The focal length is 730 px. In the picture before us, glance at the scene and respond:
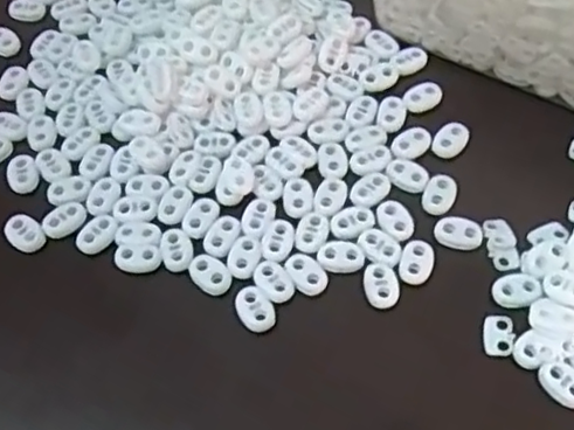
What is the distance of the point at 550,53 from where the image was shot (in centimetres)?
37.6

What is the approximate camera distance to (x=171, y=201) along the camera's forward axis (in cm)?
36.9

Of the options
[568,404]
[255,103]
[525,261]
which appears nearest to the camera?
[568,404]

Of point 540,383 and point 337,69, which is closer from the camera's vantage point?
point 540,383

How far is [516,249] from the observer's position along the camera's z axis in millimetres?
349

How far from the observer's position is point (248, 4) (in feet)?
1.399

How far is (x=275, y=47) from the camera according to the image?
40.8 cm

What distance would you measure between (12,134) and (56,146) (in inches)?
1.04

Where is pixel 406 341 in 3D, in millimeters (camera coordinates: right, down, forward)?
(54, 58, 332)

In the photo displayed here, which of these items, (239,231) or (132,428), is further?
(239,231)

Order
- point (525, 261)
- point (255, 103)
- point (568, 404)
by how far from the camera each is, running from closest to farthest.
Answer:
point (568, 404)
point (525, 261)
point (255, 103)

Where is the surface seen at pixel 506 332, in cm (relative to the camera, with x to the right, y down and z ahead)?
(9.9, 5.3, 32.7)

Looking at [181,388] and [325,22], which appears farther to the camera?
[325,22]

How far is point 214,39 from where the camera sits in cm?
41.0

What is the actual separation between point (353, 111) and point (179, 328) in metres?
0.152

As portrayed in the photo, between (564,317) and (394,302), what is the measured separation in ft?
0.243

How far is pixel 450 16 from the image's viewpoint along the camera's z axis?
15.58 inches

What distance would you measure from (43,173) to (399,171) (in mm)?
185

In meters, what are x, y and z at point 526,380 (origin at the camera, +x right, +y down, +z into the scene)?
(0.104, 0.072, 0.317)

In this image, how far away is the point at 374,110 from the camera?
39.8cm

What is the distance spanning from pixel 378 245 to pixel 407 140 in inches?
2.64

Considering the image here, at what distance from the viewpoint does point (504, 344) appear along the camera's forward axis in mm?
325

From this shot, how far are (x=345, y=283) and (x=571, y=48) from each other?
0.164 metres
